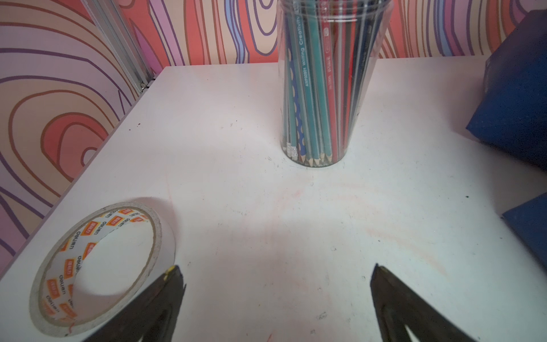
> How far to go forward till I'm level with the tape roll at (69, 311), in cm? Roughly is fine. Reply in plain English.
The gripper's remaining advance to be level with the tape roll at (69, 311) is 2 centimeters.
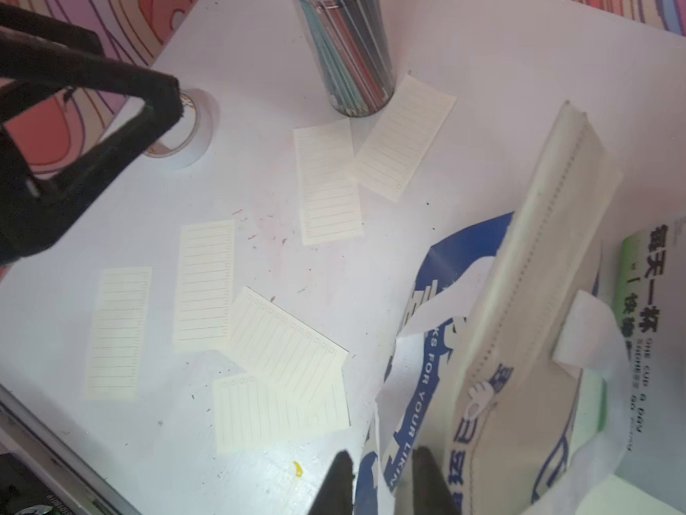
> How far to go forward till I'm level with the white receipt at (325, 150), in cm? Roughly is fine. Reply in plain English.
The gripper's remaining advance to be level with the white receipt at (325, 150) is 37 centimeters.
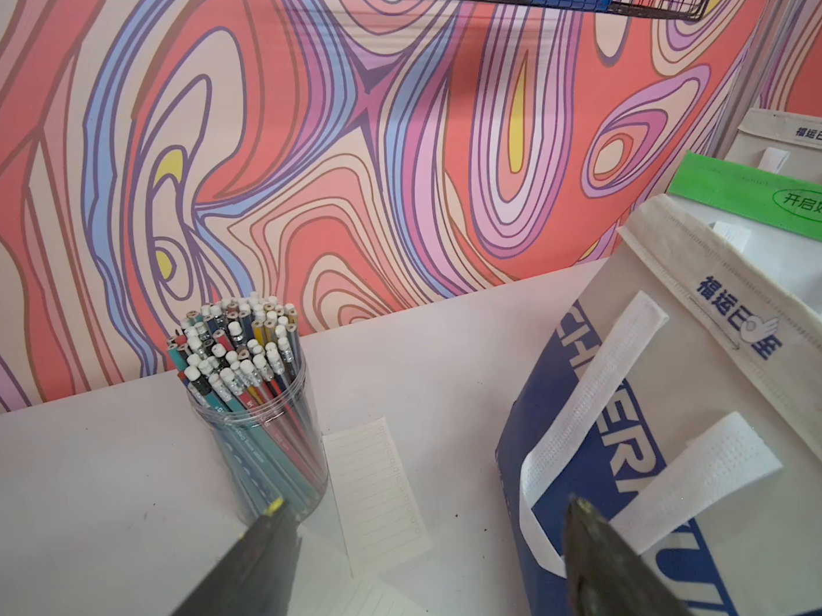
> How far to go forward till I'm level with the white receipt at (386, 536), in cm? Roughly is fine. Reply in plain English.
The gripper's remaining advance to be level with the white receipt at (386, 536) is 16 centimeters.
